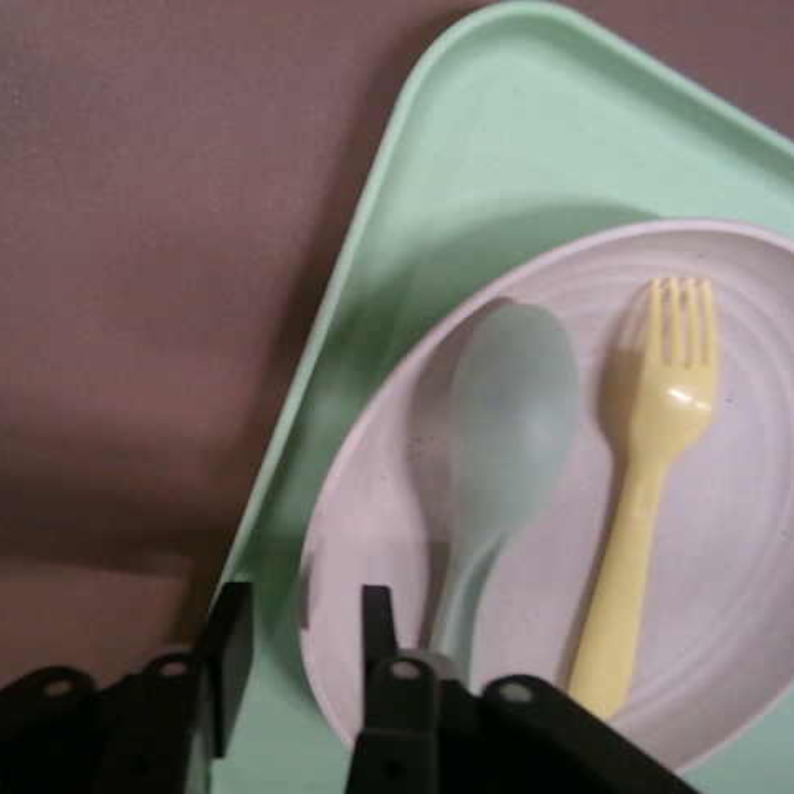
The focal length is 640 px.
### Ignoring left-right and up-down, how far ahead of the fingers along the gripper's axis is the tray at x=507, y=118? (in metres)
About 0.011 m, forward only.

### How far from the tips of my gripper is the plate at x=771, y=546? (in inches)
Distance is 6.9 in.

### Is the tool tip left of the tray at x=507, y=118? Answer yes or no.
yes

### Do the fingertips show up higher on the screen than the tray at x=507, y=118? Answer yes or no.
No.

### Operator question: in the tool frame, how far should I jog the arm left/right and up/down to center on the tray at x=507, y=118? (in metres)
You'd move 0.051 m right and 0.135 m up.

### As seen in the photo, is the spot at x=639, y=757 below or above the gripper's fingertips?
The spot at x=639, y=757 appears below the gripper's fingertips in the photo.

